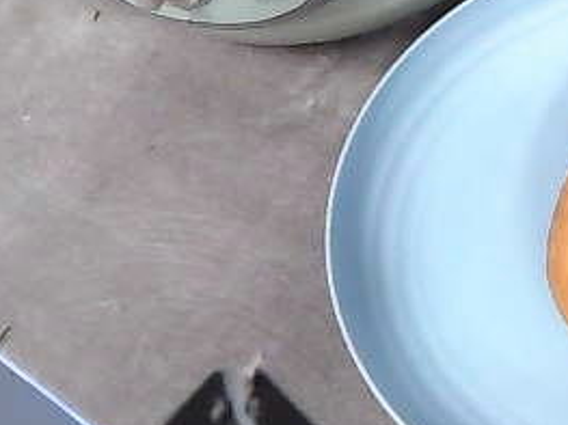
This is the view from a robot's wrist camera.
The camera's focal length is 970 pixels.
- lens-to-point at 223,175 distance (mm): 397
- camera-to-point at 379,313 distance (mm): 336
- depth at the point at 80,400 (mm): 379
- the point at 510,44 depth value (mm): 360
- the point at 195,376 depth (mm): 364
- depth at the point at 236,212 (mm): 388
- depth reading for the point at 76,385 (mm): 382
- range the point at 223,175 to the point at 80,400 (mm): 106
